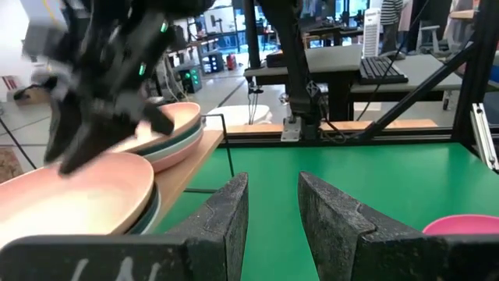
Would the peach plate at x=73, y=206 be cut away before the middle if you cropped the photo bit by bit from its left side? yes
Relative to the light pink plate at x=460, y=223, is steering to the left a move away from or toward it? away from
